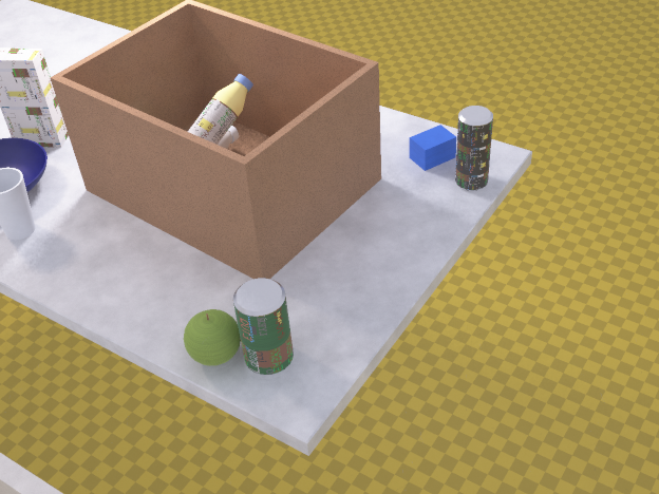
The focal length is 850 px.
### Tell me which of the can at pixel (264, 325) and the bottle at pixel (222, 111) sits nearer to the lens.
can

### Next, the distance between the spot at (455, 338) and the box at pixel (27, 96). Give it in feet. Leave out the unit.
4.1

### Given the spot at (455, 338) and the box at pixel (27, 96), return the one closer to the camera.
box at pixel (27, 96)

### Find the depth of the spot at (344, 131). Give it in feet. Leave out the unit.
4.2

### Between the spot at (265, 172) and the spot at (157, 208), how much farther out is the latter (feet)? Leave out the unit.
0.6

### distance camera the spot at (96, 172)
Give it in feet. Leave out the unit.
4.5

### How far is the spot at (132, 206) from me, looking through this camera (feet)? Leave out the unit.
4.5

